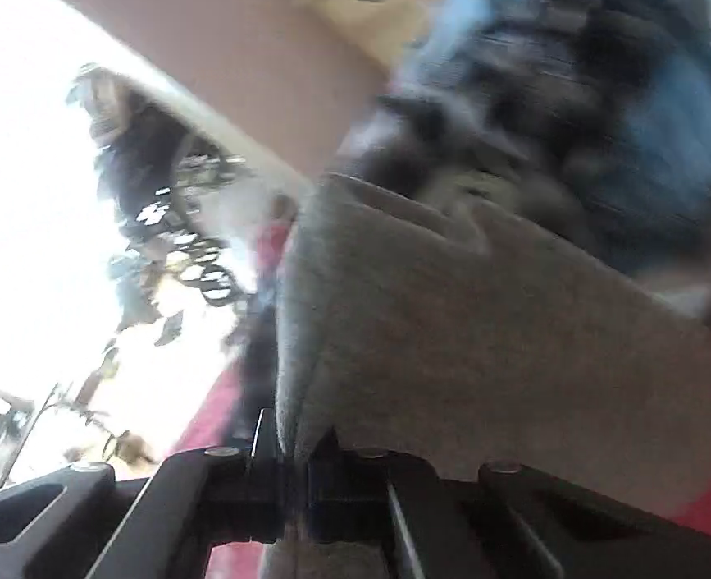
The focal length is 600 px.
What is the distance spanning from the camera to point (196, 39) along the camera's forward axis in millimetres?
1457

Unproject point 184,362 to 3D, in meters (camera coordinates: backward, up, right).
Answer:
(-2.220, -0.274, -0.631)

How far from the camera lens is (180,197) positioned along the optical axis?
1.98 meters

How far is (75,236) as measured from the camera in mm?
2388

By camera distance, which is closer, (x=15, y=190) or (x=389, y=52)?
(x=389, y=52)

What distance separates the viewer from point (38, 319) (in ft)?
7.92

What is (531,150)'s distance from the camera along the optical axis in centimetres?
30.3

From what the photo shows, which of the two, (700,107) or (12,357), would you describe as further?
(12,357)

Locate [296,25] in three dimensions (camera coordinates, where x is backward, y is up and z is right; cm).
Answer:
(-152.5, 70.1, -14.6)

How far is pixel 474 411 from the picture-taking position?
5.28 inches

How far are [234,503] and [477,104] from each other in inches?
11.20

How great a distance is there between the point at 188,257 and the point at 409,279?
2201 mm

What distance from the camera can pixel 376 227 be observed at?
124mm

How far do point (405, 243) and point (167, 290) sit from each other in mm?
2356

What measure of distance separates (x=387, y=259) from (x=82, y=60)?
6.585 feet

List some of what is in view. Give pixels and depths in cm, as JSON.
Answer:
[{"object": "grey garment", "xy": [462, 355], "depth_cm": 13.0}]

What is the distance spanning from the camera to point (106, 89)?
1.68m

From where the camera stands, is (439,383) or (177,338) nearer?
(439,383)
